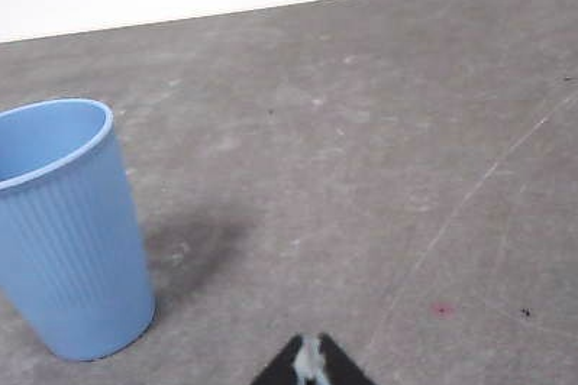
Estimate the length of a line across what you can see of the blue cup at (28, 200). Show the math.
Actual span ≈ 12.0 cm
Opposite edges: (7, 111), (66, 358)
Span in pixels = sqrt((66 - 7)^2 + (358 - 111)^2) = 254 px
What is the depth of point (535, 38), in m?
0.535
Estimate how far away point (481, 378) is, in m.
0.265
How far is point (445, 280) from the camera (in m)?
0.317
